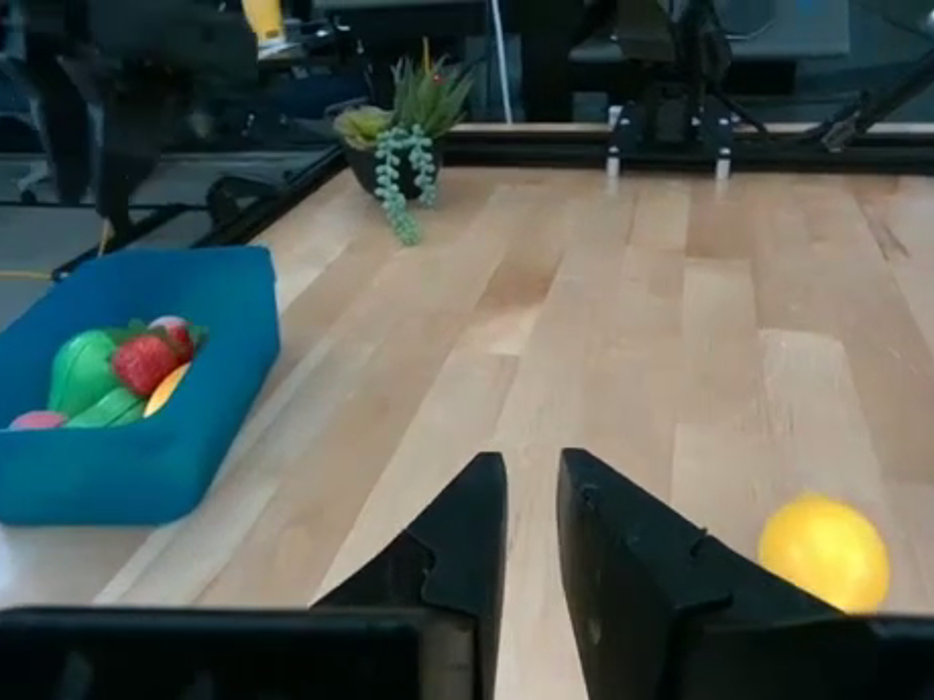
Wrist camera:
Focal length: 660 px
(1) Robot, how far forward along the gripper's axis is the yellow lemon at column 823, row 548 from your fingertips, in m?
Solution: ~0.101 m.
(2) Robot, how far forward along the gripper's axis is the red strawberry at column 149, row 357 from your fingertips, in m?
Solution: ~0.242 m.
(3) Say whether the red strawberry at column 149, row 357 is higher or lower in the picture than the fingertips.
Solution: Higher.
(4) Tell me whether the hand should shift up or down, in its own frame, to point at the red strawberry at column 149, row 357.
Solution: Down.
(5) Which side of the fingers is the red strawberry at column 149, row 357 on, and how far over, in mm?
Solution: Left by 180 mm.
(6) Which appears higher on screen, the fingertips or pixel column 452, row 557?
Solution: The fingertips.
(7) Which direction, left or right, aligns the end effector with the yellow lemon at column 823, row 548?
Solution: Right.
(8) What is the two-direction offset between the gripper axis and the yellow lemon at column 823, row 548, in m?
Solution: Right by 0.118 m, then down by 0.083 m.
